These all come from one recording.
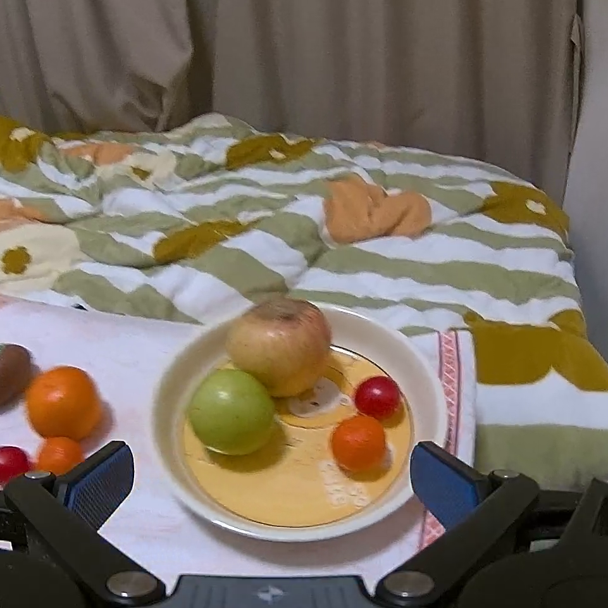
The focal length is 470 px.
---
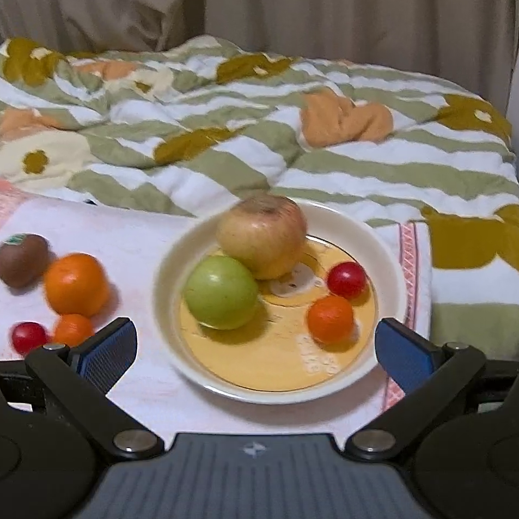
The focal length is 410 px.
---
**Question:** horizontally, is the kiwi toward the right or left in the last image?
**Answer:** left

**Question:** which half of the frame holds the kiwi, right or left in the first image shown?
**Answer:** left

